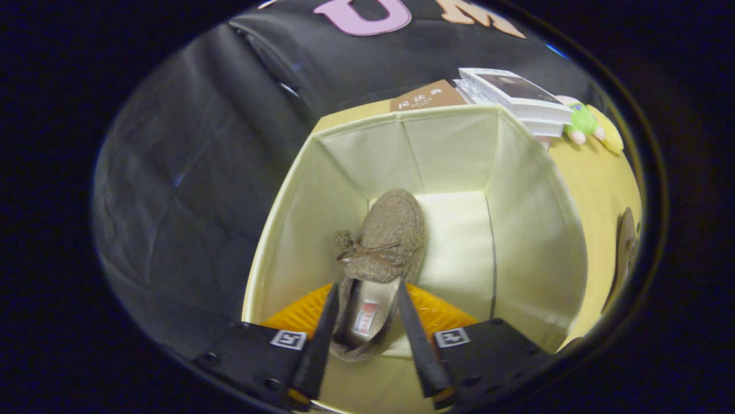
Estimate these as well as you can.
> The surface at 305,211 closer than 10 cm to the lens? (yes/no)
no
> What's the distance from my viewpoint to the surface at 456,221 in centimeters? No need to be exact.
24 cm
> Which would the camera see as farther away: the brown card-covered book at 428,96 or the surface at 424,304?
the brown card-covered book at 428,96
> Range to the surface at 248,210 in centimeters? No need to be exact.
54 cm
